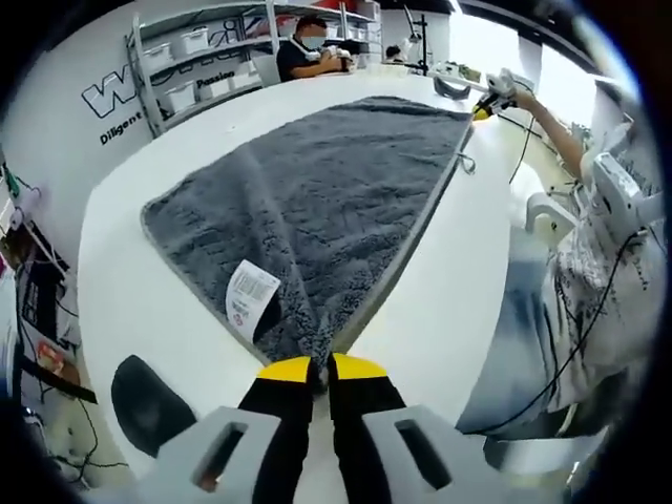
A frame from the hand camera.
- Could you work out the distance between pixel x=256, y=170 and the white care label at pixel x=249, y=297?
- Approximately 19.1 centimeters.
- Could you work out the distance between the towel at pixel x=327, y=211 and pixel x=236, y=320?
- Approximately 12.3 centimeters.
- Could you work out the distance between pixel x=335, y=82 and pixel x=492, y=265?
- Approximately 106.4 centimeters.
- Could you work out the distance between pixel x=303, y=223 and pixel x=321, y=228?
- Approximately 1.7 centimeters.
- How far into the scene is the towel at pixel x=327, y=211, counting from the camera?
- Approximately 20.2 centimeters.
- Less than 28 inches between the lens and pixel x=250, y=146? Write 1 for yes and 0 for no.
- 1
